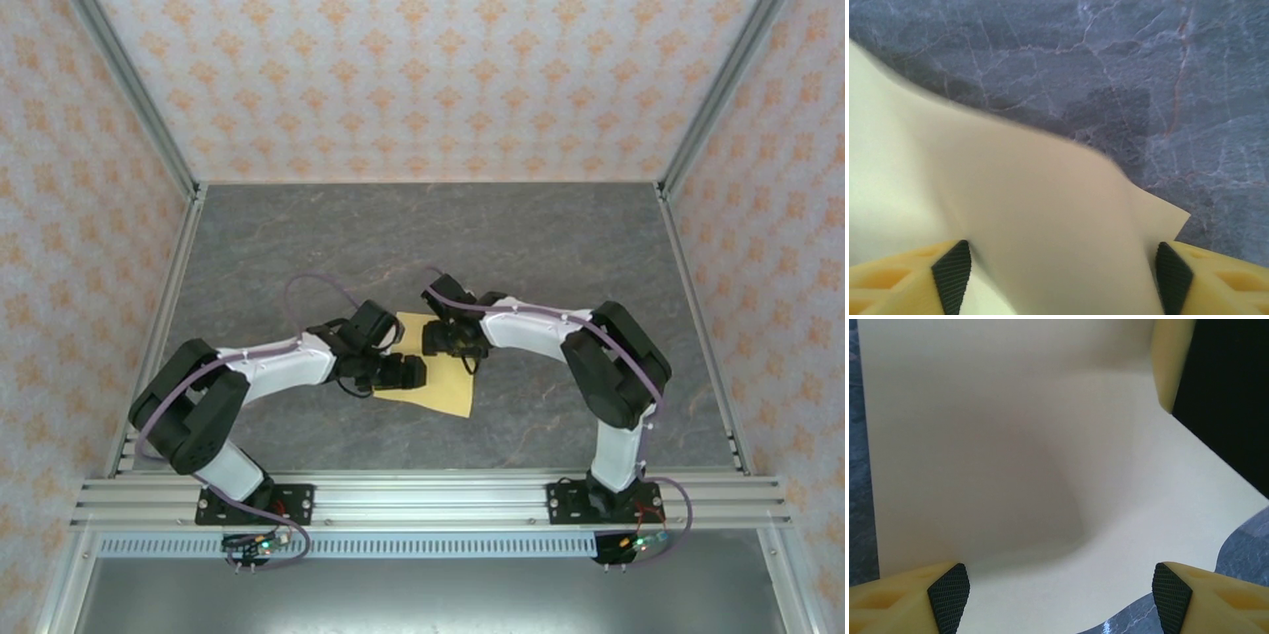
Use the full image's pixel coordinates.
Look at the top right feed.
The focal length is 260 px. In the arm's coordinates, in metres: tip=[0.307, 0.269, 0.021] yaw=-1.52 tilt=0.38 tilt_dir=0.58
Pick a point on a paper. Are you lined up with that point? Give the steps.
Paper: at (1046, 216)
Spot straight below the gripper: (1064, 246)
Error right in the image ~ -0.007 m
Error up in the image ~ 0.011 m
Image right, in the arm's axes = (cos(yaw), sin(yaw)) = (cos(-1.52), sin(-1.52)) = (0.051, -0.999)
Image up, in the arm's axes = (-sin(yaw), cos(yaw)) = (0.999, 0.051)
Move = error right * image right + error up * image up = -0.007 * (0.051, -0.999) + 0.011 * (0.999, 0.051) = (0.011, 0.008) m
Target = tip + move = (0.307, 0.269) + (0.011, 0.008) = (0.318, 0.277) m
Distance to move = sqrt(0.011**2 + 0.008**2) = 0.014 m
Lined up (within 0.02 m)? 0.014 < 0.02, so yes
